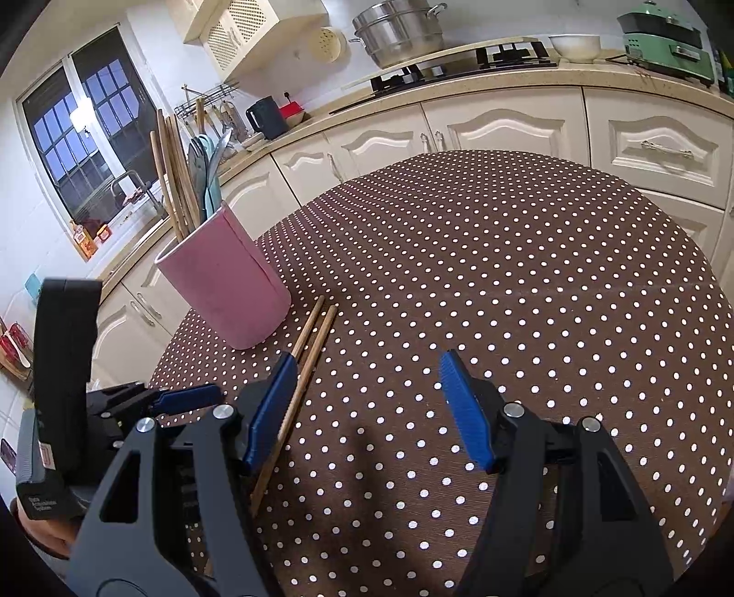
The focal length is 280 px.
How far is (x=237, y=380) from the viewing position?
199 millimetres

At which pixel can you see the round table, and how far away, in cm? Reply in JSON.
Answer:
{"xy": [504, 275], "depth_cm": 17.2}

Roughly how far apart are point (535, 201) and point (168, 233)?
113.4 cm

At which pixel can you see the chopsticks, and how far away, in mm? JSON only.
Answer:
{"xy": [311, 360], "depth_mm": 183}

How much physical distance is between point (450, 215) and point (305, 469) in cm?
23.0

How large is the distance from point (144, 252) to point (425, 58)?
1145 mm

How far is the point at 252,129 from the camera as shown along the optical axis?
1492mm

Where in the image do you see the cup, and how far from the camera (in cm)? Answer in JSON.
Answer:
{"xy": [229, 285], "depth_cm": 19.6}

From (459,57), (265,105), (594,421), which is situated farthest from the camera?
(265,105)

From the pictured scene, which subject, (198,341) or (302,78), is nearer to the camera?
(198,341)

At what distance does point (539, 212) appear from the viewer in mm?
200

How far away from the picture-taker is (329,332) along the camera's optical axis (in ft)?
0.660

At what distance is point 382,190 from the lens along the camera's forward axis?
0.357m

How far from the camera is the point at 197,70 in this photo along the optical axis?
1115mm

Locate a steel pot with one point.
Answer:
(396, 32)

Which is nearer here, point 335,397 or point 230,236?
point 335,397

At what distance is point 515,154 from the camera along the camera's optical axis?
0.297 meters

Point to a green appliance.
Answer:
(664, 34)

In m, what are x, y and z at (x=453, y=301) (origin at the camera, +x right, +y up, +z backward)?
(0.054, -0.011, -0.176)

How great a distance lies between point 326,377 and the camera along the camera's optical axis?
170 mm

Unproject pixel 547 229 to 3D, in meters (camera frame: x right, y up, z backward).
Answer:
(0.137, 0.041, -0.183)

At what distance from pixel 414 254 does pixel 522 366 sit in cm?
13.0
